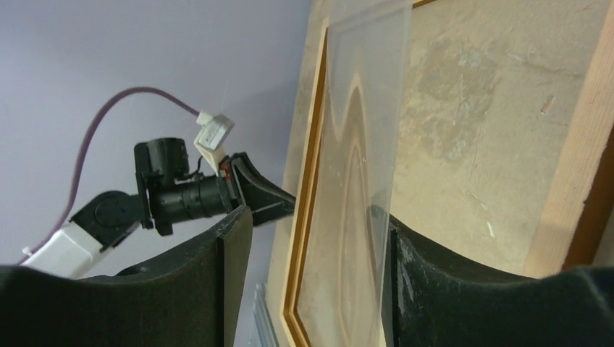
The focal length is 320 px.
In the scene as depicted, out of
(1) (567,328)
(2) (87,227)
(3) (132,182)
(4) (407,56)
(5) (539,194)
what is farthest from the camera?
(3) (132,182)

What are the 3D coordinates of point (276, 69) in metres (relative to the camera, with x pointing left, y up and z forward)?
(0.066, 0.200, 0.572)

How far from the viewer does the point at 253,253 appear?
2.213ft

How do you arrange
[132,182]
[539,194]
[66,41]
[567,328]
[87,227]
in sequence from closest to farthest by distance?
1. [567,328]
2. [539,194]
3. [87,227]
4. [66,41]
5. [132,182]

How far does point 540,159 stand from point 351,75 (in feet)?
0.777

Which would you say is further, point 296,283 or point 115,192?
point 296,283

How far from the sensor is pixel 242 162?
1.402 ft

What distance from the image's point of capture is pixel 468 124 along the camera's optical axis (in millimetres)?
202

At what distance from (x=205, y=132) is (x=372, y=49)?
0.723 feet

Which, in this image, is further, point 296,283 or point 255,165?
point 255,165

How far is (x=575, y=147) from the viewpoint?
0.143 metres

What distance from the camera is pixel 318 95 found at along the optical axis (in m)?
0.414

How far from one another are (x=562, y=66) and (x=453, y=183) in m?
0.087

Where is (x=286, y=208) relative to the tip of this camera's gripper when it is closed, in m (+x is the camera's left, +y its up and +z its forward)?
(0.036, -0.027, 0.294)

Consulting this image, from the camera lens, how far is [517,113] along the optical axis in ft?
0.562

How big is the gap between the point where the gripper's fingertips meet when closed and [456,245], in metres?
0.114

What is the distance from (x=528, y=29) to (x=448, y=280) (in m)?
0.171

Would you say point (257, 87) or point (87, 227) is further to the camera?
point (257, 87)

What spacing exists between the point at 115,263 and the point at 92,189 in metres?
0.153

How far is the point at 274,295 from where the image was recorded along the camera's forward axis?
59.1cm

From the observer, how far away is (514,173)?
171 millimetres

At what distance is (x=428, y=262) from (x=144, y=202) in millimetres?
403

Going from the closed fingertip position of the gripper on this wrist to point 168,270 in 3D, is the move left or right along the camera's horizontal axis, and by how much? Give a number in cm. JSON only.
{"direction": "left", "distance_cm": 3.2}

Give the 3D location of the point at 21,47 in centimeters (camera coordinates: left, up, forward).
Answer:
(41.7, 18.8, 44.6)

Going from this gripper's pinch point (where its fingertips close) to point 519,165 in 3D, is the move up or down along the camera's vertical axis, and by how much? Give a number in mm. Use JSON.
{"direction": "up", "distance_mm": 23}

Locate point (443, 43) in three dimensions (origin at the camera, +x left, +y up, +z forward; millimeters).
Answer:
(-95, 99, 226)

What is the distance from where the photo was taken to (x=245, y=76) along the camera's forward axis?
1.830 ft
